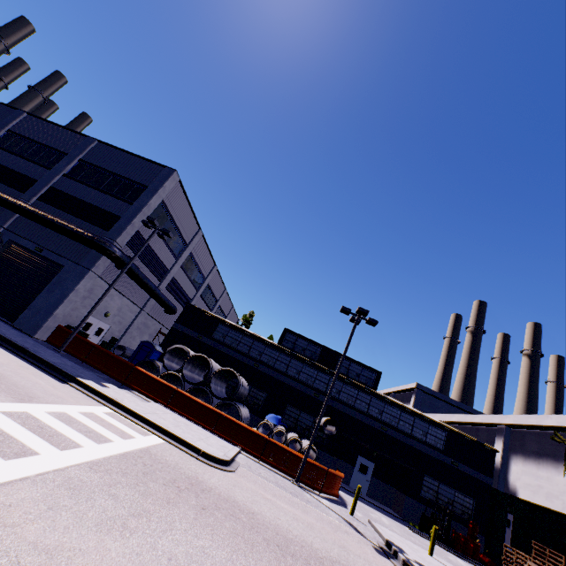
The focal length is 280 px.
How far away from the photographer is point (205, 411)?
16141mm

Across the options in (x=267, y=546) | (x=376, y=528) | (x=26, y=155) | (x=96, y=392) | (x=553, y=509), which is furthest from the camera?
(x=26, y=155)

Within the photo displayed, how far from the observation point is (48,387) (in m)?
9.94

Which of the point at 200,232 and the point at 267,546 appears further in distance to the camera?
the point at 200,232

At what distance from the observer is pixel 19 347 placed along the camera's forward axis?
12586 millimetres

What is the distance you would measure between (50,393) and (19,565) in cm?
790

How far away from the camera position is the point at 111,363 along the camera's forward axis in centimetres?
1720

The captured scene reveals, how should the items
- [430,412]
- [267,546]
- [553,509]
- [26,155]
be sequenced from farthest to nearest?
[430,412], [26,155], [553,509], [267,546]

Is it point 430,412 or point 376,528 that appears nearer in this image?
point 376,528

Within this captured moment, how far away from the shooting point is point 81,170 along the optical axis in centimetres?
2308

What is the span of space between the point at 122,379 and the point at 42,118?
25.0 metres

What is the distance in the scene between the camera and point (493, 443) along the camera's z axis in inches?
1009

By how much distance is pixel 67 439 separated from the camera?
271 inches

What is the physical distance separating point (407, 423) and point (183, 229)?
2677 centimetres

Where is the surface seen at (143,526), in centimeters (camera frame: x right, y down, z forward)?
(-251, 440, 511)

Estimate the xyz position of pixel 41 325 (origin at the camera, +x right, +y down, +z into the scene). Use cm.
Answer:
(-1478, 262, 1730)

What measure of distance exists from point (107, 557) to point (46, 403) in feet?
20.8

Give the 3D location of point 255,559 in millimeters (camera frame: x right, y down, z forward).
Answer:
(-583, 5787, 5926)

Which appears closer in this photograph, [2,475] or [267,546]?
[2,475]

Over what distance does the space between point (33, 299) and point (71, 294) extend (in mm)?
2754

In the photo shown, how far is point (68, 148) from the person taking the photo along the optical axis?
23922 millimetres

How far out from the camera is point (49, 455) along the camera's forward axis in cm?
582

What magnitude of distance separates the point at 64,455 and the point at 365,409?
76.0 ft
